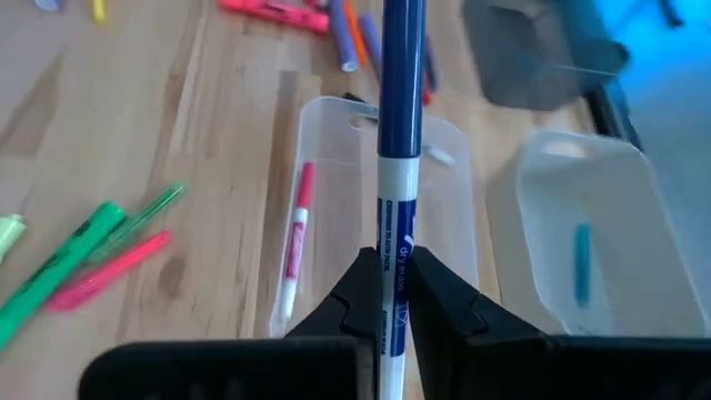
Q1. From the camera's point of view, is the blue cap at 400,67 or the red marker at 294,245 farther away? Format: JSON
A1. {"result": "red marker"}

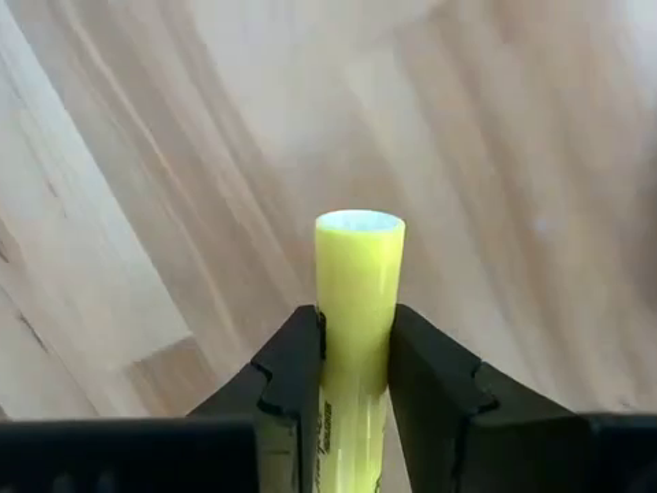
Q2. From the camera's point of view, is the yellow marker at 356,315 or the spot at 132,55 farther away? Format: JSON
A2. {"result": "spot at 132,55"}

